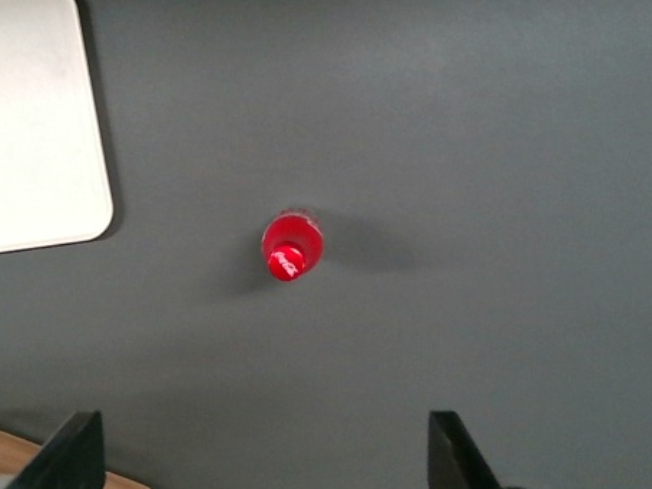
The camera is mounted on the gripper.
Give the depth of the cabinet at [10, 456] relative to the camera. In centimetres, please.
58.5 cm.
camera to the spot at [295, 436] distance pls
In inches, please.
The depth is 24.3 in.
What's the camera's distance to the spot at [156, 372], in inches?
Depth: 23.7 in.
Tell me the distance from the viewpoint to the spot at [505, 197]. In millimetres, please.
Approximately 583 mm.
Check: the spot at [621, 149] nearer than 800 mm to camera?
yes
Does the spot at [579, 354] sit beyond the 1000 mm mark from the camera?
no
